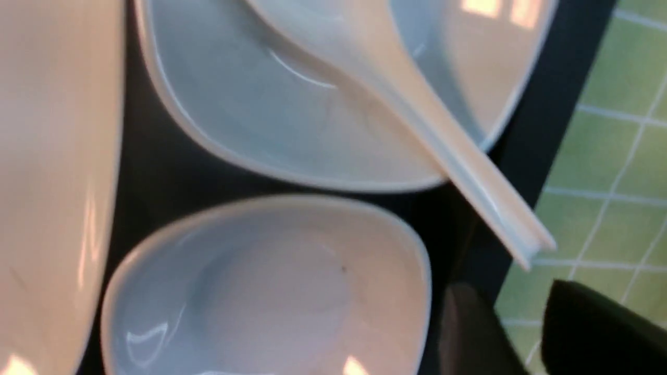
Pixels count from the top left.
Prompt: Work out how far the spoon at (396, 104) is from the camera's viewpoint.
(a) 21.0 in
(b) 10.0 in
(c) 14.5 in
(d) 6.9 in
Response: d

Prompt: Camera distance of the spot at pixel (277, 30)?
(a) 6.4 in
(b) 10.7 in
(c) 17.9 in
Response: a

Prompt: How far is the dish at (234, 104) from where the picture was taken?
(a) 2.7 in
(b) 4.3 in
(c) 6.8 in
(d) 1.7 in
Response: c

Prompt: Report the depth value at the spot at pixel (38, 66).
(a) 3.2 in
(b) 6.0 in
Response: b

Prompt: How far into the scene is the spot at pixel (56, 216), counting from the camera?
(a) 6.8 in
(b) 4.3 in
Response: a

